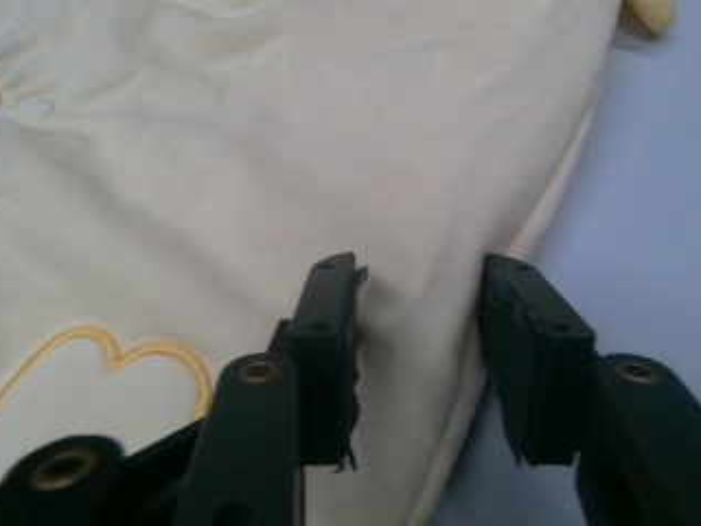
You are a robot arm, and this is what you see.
Euclidean distance the pants at pixel [244, 132] to the surface at [456, 60] = 7 cm
the surface at [568, 246]–the surface at [478, 483] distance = 6 cm
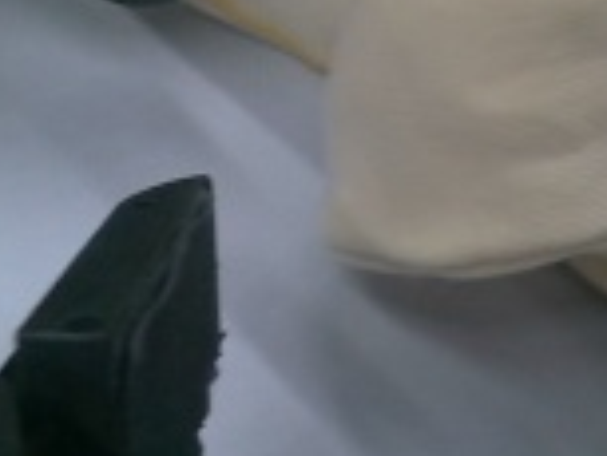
Euclidean distance the surface at [81, 303] to the surface at [57, 57] = 10 cm
the hem at pixel [493, 243]–the surface at [49, 132] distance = 8 cm
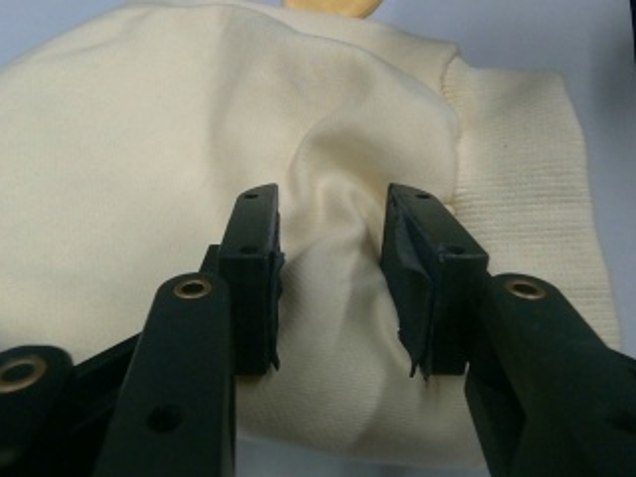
Euclidean distance the surface at [311, 223] to the garment at pixel [179, 150] = 5 cm
the surface at [328, 175]–the surface at [70, 150] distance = 8 cm
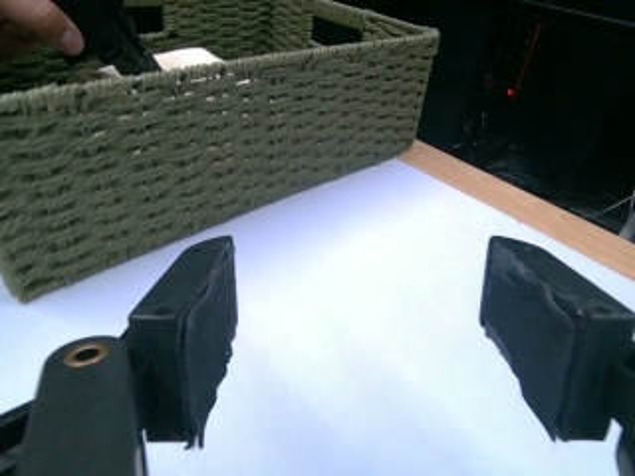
Euclidean distance the basket at pixel [181, 149] to the surface at [118, 187] = 4 cm
the surface at [578, 221]–the surface at [171, 90] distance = 39 cm
